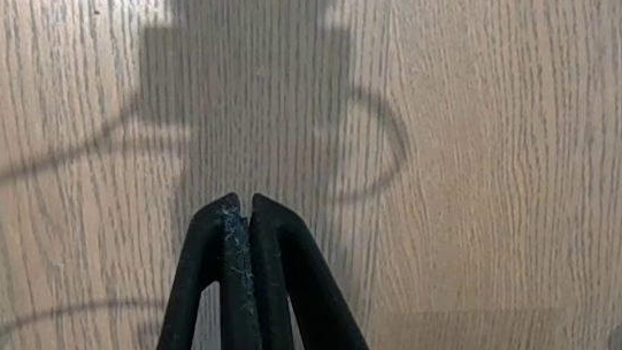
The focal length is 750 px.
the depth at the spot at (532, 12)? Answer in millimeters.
approx. 478 millimeters

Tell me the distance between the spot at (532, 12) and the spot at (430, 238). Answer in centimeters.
approx. 14.9 centimeters

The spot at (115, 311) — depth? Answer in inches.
approx. 19.6 inches

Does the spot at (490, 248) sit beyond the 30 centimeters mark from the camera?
yes

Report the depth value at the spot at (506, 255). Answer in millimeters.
approx. 527 millimeters

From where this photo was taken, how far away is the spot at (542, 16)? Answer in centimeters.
approx. 48.0 centimeters

